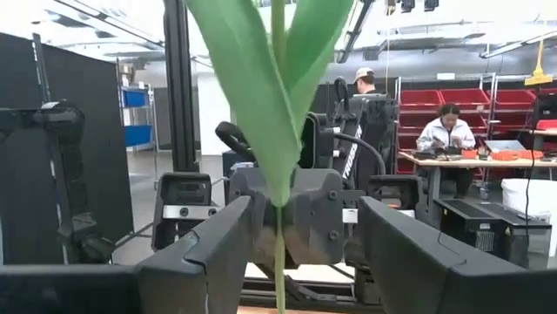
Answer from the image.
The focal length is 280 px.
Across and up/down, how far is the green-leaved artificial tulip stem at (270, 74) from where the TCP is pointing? left 14 mm, then up 49 mm
